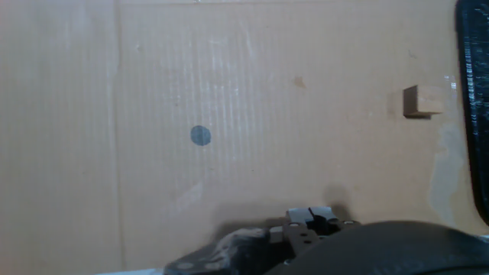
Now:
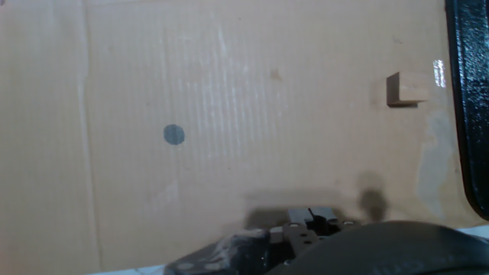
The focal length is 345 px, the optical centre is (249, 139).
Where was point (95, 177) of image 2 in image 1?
[120, 175]
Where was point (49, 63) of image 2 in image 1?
[78, 60]
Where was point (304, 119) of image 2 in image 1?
[325, 126]
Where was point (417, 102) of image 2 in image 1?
[431, 114]
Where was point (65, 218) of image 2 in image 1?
[86, 215]
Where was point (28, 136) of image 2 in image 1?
[53, 131]
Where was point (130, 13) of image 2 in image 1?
[161, 15]
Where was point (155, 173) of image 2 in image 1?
[179, 172]
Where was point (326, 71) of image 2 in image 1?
[347, 81]
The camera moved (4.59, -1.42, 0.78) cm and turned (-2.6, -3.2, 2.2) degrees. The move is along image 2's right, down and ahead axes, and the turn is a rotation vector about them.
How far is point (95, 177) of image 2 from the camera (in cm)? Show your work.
Same point in image 1: (120, 175)
Lens distortion: small
Corrected for the turn = (120, 175) rotated by (2.6, 3.2, -2.2) degrees = (143, 163)
Disparity in x = 143 - 95 = 48 px
Pixels from centre = 143 - 249 = -106 px
Depth = (focal length · move right - pixels from centre · move ahead) / disparity = (345 · 4.59 - (-106) · 0.78) / 48 = (1583.55 - (-82.68)) / 48 = 1666.23 / 48 = 34.7 cm
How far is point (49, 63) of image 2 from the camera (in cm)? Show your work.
Same point in image 1: (78, 60)
Lens distortion: small
Corrected for the turn = (78, 60) rotated by (2.6, 3.2, -2.2) degrees = (97, 52)
Disparity in x = 97 - 49 = 48 px
Pixels from centre = 97 - 249 = -152 px
Depth = (focal length · move right - pixels from centre · move ahead) / disparity = (345 · 4.59 - (-152) · 0.78) / 48 = (1583.55 - (-118.56)) / 48 = 1702.11 / 48 = 35.5 cm
